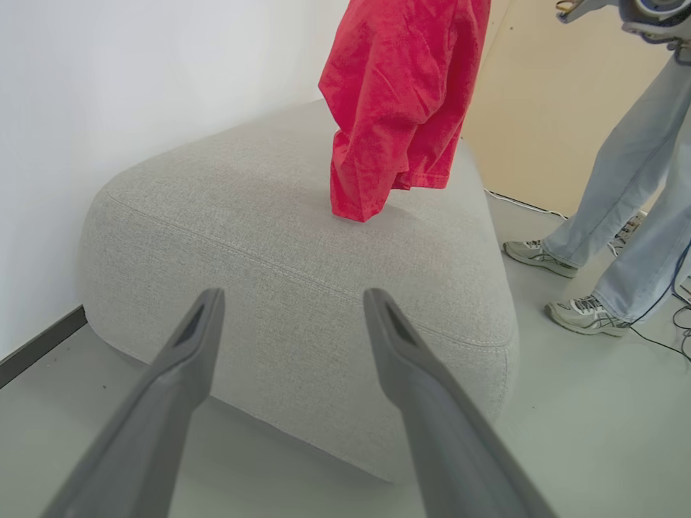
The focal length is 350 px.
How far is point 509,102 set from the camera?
5.977ft

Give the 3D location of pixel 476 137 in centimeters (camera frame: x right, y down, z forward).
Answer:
(66.1, -62.3, 190.8)

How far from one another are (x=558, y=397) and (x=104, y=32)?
1073 mm

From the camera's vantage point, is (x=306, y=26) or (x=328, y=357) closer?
(x=328, y=357)

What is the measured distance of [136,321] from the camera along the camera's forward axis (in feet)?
1.273

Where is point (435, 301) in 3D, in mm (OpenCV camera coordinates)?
(92, 44, 376)

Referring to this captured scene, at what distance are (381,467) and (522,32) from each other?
1954 mm

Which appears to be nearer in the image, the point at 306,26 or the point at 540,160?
the point at 306,26

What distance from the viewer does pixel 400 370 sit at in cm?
9.6

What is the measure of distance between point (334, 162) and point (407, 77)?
0.101 meters

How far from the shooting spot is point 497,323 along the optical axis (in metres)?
0.384

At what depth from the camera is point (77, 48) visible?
39.1 cm

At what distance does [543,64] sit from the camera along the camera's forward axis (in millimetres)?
1728

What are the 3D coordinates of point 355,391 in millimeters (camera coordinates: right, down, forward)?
(10, 142, 376)

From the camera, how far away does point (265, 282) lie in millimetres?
358

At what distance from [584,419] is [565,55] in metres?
1.623

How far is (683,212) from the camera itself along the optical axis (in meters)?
0.927

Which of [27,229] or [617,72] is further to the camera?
[617,72]

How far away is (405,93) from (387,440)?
0.362 m

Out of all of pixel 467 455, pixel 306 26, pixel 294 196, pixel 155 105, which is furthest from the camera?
pixel 306 26

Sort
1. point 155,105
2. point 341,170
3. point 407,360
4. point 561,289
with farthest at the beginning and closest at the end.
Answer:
point 561,289
point 155,105
point 341,170
point 407,360

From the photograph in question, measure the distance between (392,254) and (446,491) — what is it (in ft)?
1.083

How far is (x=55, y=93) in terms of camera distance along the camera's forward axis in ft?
1.257
